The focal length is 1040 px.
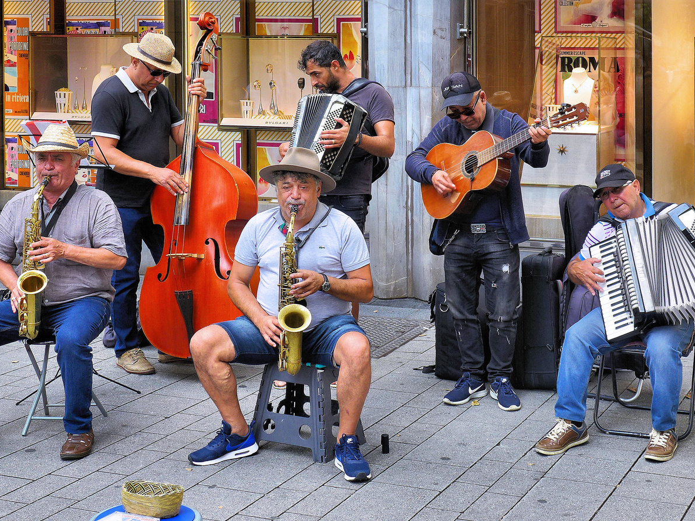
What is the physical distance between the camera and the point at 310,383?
4.64 metres

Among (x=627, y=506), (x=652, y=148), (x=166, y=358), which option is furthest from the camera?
(x=652, y=148)

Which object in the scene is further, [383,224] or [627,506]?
[383,224]

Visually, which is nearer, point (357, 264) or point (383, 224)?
point (357, 264)

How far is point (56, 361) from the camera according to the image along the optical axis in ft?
21.2

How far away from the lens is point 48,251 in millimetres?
4771

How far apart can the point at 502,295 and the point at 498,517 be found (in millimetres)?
1637

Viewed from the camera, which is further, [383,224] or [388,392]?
[383,224]

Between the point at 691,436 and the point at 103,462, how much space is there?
2738 millimetres

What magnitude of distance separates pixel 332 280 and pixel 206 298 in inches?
49.0

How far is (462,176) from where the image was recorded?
17.6 feet

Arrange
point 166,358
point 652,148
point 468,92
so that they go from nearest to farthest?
point 468,92
point 166,358
point 652,148

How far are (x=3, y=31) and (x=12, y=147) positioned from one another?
40.8 inches

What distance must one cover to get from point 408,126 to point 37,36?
3.80 metres

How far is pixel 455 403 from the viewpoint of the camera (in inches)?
215

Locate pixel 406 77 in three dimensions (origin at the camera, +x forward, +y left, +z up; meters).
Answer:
(7.79, -0.44, 1.36)

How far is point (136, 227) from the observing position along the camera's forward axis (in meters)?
6.21

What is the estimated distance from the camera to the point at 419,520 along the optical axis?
402 cm

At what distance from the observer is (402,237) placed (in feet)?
26.0

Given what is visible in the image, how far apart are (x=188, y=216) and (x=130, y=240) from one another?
742mm

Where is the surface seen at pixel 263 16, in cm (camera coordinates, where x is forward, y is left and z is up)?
(872, 70, 204)

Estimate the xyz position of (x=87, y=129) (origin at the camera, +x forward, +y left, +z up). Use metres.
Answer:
(9.45, 2.35, 1.18)

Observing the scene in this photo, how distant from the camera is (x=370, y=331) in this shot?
7.10m
